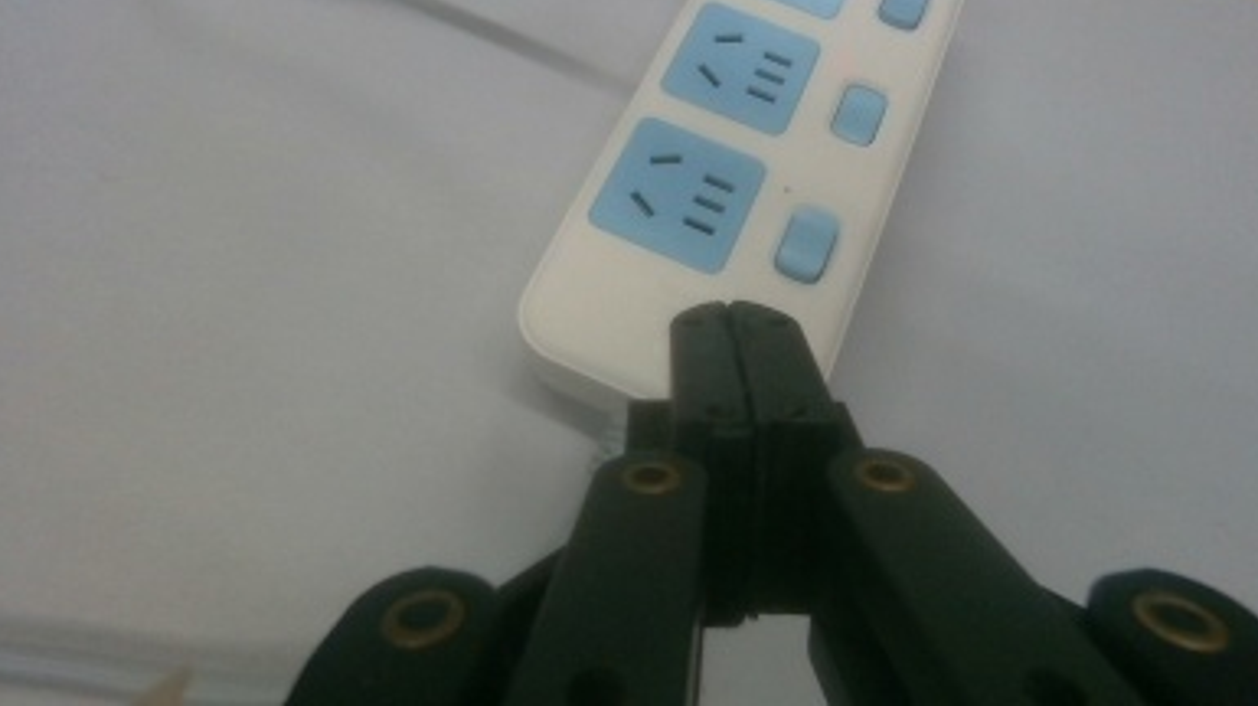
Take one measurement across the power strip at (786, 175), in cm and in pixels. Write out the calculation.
Real size ≈ 7.0 cm
Edge pixels: (622, 116), (886, 212)
Size in pixels = √((886 - 622)² + (212 - 116)²) = 281 px
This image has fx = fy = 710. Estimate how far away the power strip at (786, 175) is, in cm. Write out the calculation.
Depth = focal length × real size / size in pixels = 710 × 7.0 / 281 = 17.7 cm
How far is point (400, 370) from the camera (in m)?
0.18
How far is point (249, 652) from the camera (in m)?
0.16
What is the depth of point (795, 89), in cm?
18.4
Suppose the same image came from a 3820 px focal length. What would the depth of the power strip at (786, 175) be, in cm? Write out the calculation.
Depth = focal length × real size / size in pixels = 3820 × 7.0 / 281 = 95.2 cm
